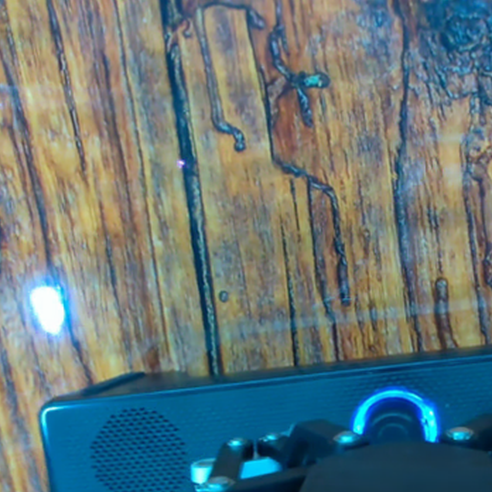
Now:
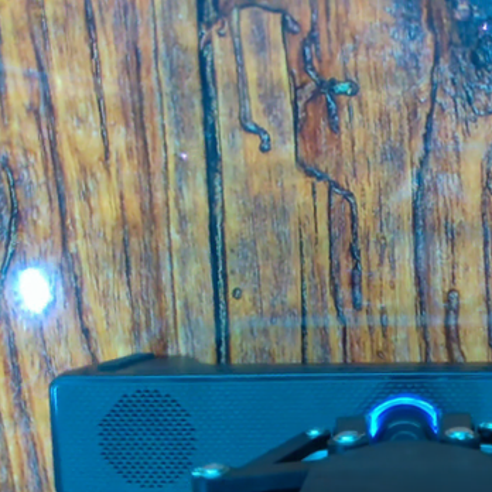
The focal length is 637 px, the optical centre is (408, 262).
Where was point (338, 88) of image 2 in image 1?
[309, 81]
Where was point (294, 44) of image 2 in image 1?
[261, 40]
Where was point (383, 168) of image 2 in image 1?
[361, 160]
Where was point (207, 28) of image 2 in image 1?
[172, 31]
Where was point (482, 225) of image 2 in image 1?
[466, 210]
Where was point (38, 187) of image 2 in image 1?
[18, 203]
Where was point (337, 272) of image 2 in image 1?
[322, 268]
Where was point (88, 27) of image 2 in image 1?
[54, 38]
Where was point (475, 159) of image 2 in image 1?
[453, 143]
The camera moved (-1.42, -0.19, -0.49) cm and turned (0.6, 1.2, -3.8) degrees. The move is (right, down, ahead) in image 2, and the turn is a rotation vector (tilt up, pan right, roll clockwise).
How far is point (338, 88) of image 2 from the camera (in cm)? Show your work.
Same point in image 1: (309, 81)
Lens distortion: small
Corrected for the turn = (309, 81) rotated by (-0.6, -1.2, 3.8) degrees = (308, 81)
Disparity in x = 308 - 338 = -30 px
Pixels from centre = 308 - 408 = -100 px
Depth = (focal length * move right - pixels from centre * move ahead) / disparity = (637 * (-1.42) - (-100) * (-0.49)) / (-30) = (-904.54 - 49) / (-30) = -953.54 / (-30) = 31.8 cm
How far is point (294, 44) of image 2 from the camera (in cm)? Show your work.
Same point in image 1: (261, 40)
Lens distortion: small
Corrected for the turn = (261, 40) rotated by (-0.6, -1.2, 3.8) degrees = (262, 37)
Disparity in x = 262 - 294 = -32 px
Pixels from centre = 262 - 408 = -146 px
Depth = (focal length * move right - pixels from centre * move ahead) / disparity = (637 * (-1.42) - (-146) * (-0.49)) / (-32) = (-904.54 - 71.54) / (-32) = -976.08 / (-32) = 30.5 cm
